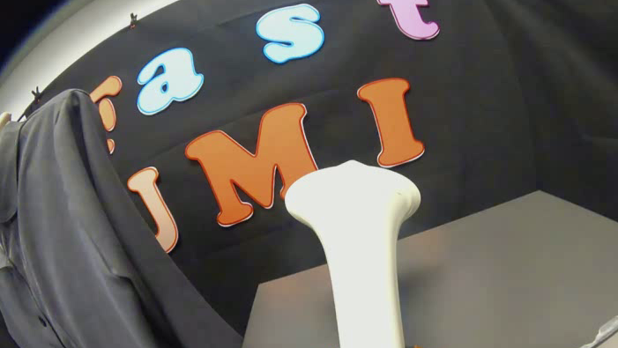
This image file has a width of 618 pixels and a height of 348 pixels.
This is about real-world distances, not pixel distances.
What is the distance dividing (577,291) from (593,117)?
3.114 feet

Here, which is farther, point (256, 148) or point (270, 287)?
point (256, 148)

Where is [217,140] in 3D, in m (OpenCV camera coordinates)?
(-0.264, -0.119, 0.801)

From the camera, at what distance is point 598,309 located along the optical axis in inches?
5.12

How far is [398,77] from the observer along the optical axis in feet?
3.07

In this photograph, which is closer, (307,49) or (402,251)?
(402,251)

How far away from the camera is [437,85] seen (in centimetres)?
94.6

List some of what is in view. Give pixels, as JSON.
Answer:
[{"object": "black cloth booth wall", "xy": [596, 83]}]

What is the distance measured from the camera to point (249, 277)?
0.83 meters

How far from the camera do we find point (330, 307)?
30.2 centimetres

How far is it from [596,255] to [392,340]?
0.31 metres

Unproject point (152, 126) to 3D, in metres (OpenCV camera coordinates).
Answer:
(-0.484, -0.193, 0.790)

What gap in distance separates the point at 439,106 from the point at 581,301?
36.75 inches

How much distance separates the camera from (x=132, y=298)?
220 mm

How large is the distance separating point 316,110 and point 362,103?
0.579 ft

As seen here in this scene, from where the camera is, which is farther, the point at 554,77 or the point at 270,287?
the point at 554,77

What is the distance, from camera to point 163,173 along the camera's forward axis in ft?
2.59

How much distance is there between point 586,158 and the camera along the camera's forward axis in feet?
2.32
